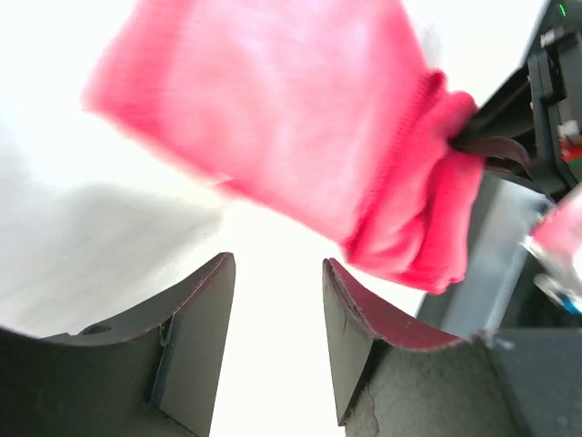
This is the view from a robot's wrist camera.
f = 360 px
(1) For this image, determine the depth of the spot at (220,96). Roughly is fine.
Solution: 148 mm
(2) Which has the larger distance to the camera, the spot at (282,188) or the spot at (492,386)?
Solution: the spot at (282,188)
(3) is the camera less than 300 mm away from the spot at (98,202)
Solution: yes
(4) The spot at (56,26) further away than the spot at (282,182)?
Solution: no
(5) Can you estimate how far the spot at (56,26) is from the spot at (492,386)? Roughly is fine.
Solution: 137 mm
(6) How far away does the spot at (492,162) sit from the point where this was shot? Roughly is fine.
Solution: 248 mm
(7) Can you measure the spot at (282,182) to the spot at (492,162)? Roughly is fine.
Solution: 160 mm
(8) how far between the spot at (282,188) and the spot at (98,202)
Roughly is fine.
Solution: 88 mm
